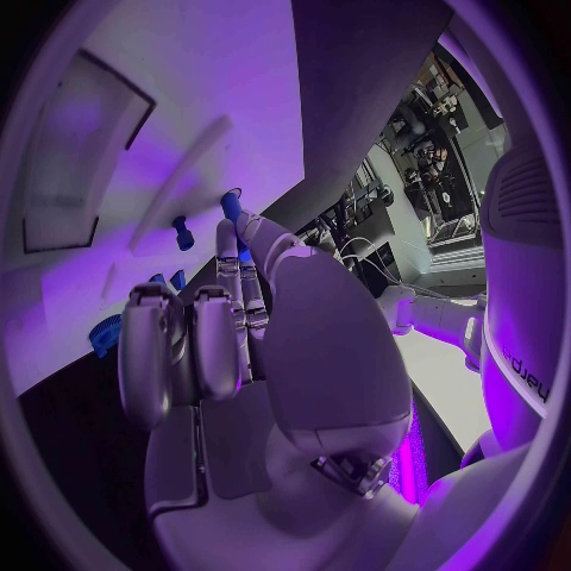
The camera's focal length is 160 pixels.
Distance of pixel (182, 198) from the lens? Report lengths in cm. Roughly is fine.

9 cm or so.

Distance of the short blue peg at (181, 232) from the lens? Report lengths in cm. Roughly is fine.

11 cm or so.

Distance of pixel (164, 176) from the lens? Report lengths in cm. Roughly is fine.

7 cm or so.

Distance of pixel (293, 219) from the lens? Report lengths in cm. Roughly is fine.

41 cm or so.

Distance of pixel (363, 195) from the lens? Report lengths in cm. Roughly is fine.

125 cm or so.

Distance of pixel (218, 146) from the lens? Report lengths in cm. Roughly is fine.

8 cm or so.

